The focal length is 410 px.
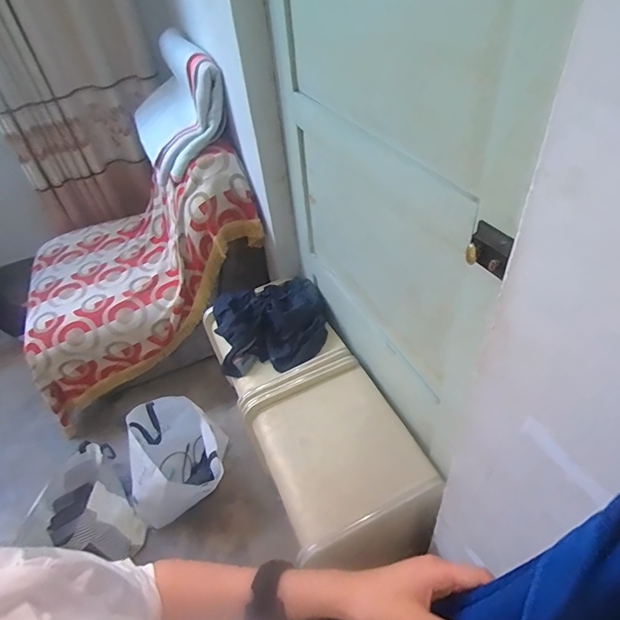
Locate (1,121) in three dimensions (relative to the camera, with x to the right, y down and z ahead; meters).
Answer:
(-1.257, -0.768, 1.687)

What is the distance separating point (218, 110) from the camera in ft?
4.66

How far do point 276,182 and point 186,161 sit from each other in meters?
0.36

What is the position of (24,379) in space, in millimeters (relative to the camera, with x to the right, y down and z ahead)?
(-1242, 303, 1803)

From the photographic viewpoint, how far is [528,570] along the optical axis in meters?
0.30

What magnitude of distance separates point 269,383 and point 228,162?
793 mm

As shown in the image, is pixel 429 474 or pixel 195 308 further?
pixel 195 308

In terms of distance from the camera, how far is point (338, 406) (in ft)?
3.87

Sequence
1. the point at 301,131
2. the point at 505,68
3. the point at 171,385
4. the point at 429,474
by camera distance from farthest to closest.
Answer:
the point at 171,385
the point at 301,131
the point at 429,474
the point at 505,68

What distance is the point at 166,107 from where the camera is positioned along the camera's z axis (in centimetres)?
169.5

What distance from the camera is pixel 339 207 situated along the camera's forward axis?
3.791ft

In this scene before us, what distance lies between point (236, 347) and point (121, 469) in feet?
2.23

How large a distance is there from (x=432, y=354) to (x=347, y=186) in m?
0.48

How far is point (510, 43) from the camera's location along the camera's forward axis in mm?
477

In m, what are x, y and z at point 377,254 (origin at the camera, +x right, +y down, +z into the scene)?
(0.177, -0.147, 1.096)

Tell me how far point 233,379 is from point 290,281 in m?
0.47

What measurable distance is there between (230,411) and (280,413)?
653 millimetres

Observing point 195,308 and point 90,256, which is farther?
point 90,256

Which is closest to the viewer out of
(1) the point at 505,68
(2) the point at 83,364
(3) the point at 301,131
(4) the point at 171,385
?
(1) the point at 505,68

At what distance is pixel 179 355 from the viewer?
5.950 ft

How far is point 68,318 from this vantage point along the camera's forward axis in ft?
5.04

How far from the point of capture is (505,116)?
531 mm

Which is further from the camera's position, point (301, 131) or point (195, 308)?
point (195, 308)
